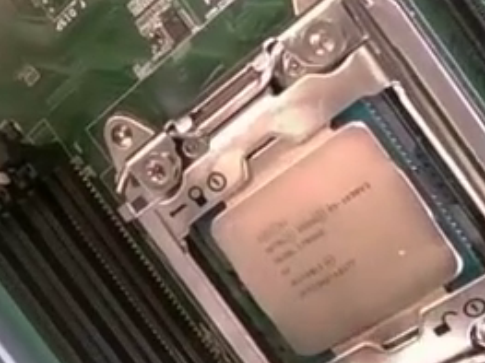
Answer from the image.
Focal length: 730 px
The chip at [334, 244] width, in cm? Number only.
4.2
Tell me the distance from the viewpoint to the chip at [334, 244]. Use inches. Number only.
6.0
